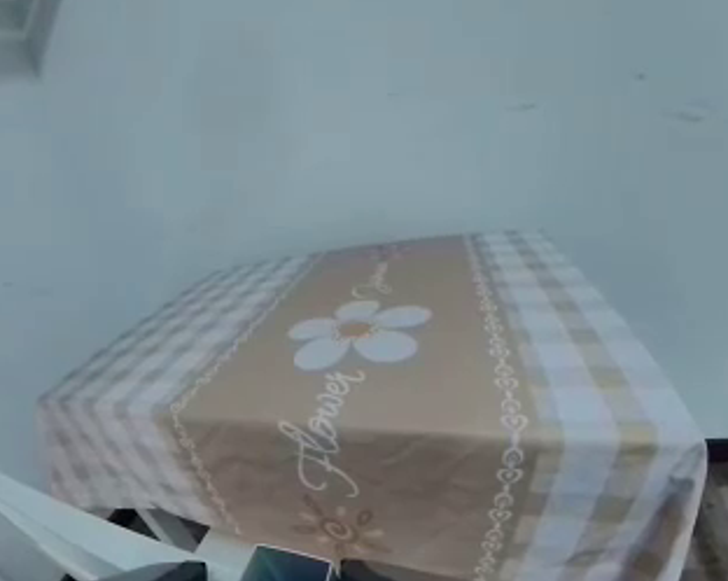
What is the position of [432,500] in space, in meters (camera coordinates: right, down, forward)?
(0.066, 0.172, 0.267)

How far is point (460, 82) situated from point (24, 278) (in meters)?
1.203

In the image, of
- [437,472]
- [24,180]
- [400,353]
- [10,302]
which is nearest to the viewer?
[437,472]

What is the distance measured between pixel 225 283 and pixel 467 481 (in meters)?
0.672

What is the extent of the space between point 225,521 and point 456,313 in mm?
398

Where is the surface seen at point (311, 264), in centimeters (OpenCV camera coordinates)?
(-10.8, -5.6, 75.3)

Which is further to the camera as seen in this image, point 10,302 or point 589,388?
point 10,302

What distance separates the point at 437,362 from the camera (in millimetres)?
337

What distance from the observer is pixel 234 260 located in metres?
0.978

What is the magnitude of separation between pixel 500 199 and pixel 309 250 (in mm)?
472

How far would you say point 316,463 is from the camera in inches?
11.10

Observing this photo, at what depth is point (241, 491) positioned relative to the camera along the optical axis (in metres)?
0.327

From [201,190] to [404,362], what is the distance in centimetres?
83.9

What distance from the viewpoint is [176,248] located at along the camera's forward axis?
3.274 feet

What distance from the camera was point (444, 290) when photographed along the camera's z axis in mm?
507

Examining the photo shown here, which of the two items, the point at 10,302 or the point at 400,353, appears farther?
the point at 10,302

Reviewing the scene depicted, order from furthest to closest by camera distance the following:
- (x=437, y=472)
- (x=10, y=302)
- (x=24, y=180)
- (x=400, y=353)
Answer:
(x=24, y=180), (x=10, y=302), (x=400, y=353), (x=437, y=472)

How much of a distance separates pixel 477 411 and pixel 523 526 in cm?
11.5

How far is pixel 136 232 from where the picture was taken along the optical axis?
1.001m

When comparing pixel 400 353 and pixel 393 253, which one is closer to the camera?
pixel 400 353

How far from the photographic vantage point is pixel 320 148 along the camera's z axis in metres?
0.854

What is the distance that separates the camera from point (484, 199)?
0.832 meters

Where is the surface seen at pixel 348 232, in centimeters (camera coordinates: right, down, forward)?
(-3.6, -14.5, 90.6)
